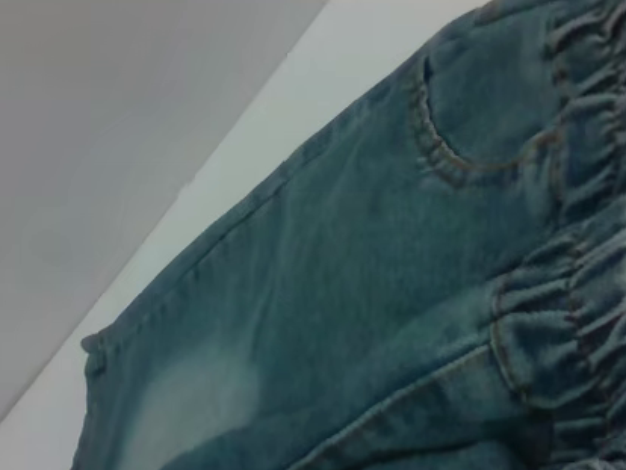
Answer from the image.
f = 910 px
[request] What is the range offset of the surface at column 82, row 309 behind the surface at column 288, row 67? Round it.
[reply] 7 inches farther.
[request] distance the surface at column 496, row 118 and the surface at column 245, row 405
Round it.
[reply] Somewhere around 7 inches.
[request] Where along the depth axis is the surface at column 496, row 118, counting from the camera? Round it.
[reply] Roughly 13 inches from the viewpoint.
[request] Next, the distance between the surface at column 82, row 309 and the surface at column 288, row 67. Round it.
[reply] ~11 inches
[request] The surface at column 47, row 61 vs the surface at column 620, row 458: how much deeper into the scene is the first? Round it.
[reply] by 11 inches
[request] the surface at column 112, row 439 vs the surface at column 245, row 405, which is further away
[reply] The surface at column 112, row 439, I'd say.
